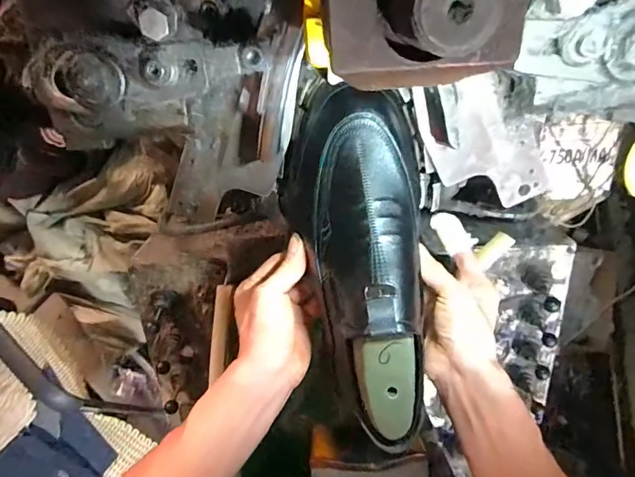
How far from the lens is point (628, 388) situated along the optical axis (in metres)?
1.215

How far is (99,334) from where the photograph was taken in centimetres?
163.3

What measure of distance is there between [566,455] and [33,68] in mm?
1585

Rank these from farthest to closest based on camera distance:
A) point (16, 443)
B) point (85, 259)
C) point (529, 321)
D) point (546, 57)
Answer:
point (85, 259)
point (16, 443)
point (529, 321)
point (546, 57)

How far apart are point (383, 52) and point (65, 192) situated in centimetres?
166.4

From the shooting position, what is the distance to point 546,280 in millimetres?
679

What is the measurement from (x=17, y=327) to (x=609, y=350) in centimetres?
162.0

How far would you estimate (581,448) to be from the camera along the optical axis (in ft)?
4.292

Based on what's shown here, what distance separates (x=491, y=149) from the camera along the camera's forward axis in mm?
409

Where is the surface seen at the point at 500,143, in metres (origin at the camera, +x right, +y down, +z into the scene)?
(0.165, -0.085, 0.406)

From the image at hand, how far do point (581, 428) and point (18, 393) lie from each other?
4.996 feet

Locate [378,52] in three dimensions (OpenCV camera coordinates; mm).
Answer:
(15, -45, 110)

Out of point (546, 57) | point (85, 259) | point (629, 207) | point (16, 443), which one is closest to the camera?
point (546, 57)

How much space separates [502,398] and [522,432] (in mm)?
29

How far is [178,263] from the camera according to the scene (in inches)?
28.14

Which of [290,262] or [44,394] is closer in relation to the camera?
[290,262]

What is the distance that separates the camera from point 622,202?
1.237 metres

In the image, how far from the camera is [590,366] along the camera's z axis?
1317mm

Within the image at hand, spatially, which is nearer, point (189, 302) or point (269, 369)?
point (269, 369)

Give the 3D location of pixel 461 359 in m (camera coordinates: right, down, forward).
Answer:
(0.125, 0.105, 0.390)

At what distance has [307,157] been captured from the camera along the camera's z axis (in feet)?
1.343

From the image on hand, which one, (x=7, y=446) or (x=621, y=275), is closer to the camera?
(x=7, y=446)

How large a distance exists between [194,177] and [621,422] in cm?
135.7
